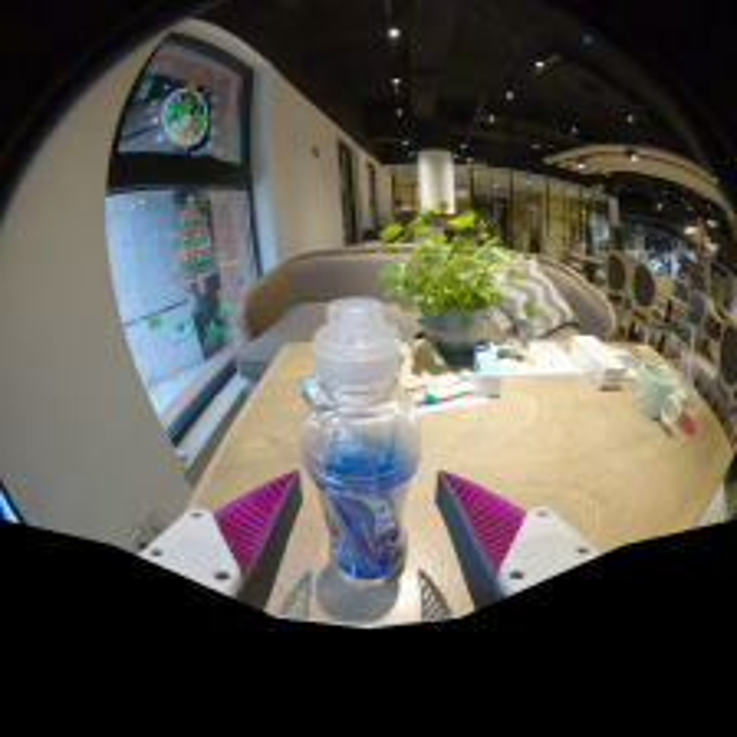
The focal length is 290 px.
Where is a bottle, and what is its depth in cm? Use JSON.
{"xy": [360, 432], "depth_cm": 13.6}
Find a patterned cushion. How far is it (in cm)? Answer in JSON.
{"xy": [551, 307], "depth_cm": 120.3}
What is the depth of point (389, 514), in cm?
16.3
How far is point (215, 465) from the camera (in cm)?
34.5
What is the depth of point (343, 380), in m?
0.126
